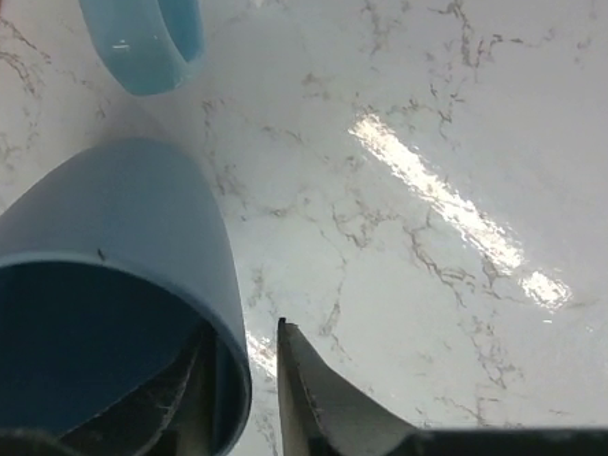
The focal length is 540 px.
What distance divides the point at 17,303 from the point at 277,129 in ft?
0.362

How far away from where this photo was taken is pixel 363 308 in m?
0.223

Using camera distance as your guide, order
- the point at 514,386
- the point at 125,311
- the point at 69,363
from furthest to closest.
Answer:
the point at 514,386
the point at 125,311
the point at 69,363

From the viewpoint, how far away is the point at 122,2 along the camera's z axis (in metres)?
0.101

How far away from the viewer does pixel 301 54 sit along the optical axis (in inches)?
7.84

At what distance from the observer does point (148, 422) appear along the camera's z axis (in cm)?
7.8

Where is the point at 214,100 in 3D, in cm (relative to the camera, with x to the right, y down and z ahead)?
(-3.4, -4.8, 20.3)

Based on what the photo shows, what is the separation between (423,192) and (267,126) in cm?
6.5

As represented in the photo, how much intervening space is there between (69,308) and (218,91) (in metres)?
0.096

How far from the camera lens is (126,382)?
0.159 m

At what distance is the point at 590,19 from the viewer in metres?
0.197

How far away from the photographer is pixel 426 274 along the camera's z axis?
22.0 centimetres

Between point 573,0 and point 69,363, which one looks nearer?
point 69,363

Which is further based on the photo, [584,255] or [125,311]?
[584,255]

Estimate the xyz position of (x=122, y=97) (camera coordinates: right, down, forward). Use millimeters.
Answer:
(-70, -50, 202)

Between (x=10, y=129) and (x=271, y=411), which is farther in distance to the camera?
(x=271, y=411)

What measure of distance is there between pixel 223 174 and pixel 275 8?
0.063 m

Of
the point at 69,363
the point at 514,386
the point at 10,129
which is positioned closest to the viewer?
the point at 69,363

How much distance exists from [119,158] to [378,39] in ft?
0.330

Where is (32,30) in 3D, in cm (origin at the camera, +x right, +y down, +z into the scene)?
(-10.2, -7.4, 19.7)

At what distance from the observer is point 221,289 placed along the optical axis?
0.425 ft

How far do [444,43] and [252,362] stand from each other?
0.146 metres

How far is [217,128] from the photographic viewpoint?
0.674 feet
